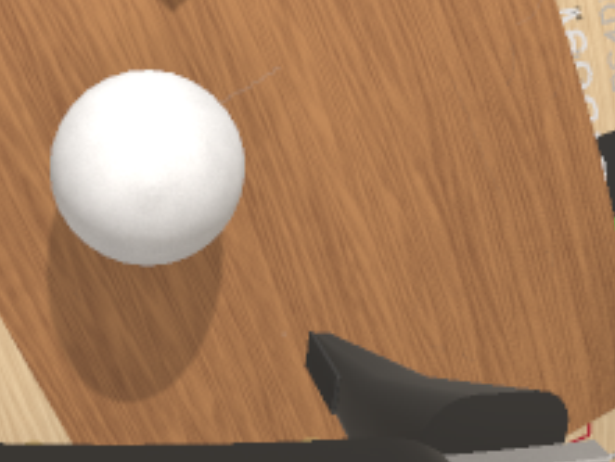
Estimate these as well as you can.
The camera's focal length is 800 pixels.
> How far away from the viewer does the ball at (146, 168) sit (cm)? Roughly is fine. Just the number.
23
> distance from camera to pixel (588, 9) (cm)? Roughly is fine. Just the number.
33
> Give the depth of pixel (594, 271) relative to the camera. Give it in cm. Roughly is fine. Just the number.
36
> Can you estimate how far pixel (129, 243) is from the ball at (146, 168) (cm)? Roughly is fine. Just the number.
3
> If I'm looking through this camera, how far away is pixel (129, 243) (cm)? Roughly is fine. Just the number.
25
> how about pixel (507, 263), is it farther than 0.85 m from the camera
no
